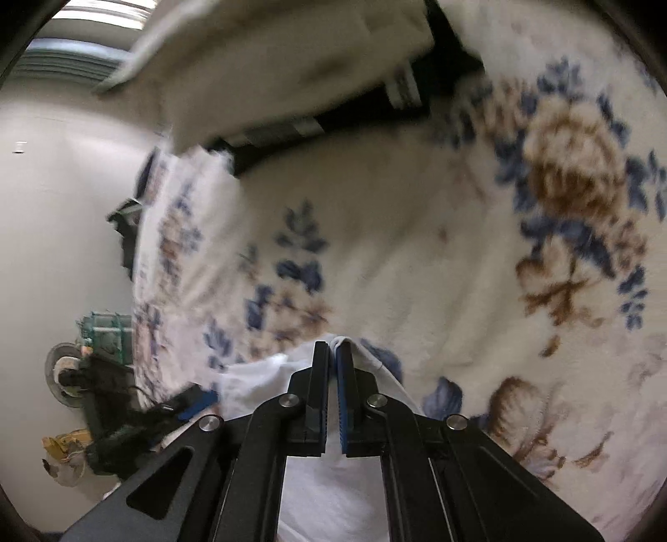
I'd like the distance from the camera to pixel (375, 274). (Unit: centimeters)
approximately 18.5 centimeters
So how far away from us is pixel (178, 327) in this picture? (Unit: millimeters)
approximately 378 millimeters
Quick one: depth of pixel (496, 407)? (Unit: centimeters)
approximately 12.8 centimeters
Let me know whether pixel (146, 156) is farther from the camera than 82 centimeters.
yes
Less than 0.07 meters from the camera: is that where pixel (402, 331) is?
no
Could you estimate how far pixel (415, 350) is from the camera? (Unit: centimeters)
approximately 16.2 centimeters
